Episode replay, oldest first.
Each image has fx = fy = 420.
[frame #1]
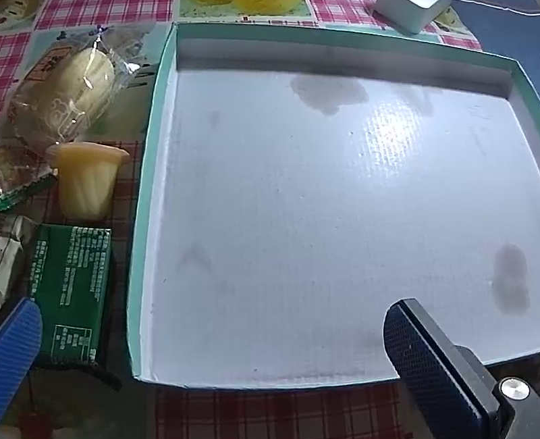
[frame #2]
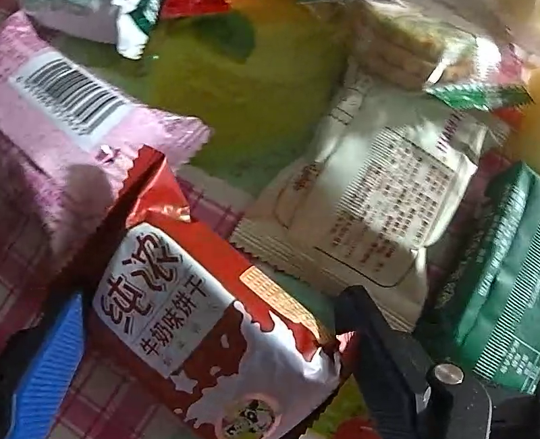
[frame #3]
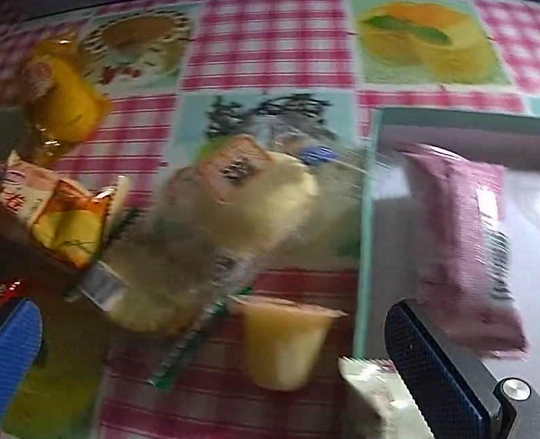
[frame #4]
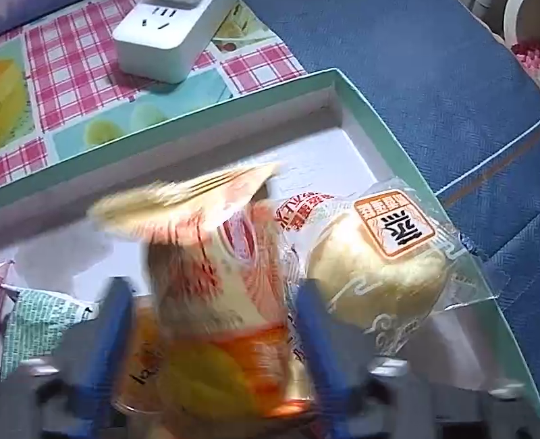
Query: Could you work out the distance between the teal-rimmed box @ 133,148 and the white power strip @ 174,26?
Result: 8.9 cm
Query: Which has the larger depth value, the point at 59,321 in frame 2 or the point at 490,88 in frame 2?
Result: the point at 490,88 in frame 2
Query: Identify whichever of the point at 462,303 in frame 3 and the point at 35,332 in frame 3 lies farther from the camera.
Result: the point at 462,303 in frame 3
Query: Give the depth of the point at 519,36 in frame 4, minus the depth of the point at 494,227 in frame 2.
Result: 17.3 cm
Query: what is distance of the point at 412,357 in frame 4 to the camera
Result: 18.6 cm
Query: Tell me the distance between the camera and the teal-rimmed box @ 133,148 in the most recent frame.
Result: 20.3 cm
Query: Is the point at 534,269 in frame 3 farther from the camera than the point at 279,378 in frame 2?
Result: yes
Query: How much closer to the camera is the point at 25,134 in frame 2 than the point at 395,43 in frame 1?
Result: 18.4 cm
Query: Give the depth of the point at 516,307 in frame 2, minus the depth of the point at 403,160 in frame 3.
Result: -12.4 cm
